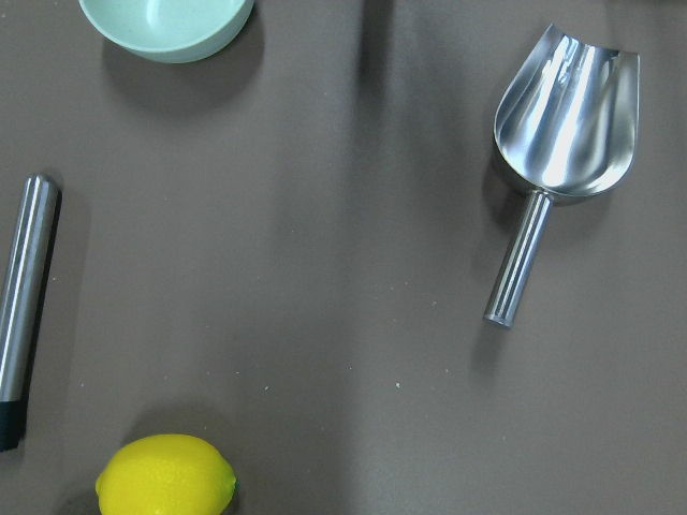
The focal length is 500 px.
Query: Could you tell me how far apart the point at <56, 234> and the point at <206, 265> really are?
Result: 12.5 cm
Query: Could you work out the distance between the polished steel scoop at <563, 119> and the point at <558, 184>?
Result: 5.0 cm
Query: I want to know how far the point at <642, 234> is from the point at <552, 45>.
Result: 15.5 cm
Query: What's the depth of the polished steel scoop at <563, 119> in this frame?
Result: 35.7 cm
